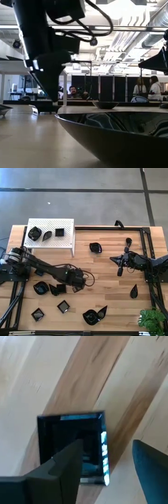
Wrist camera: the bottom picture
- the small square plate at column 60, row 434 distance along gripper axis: 32 millimeters.
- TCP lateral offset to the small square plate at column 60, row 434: Left: 44 millimeters.
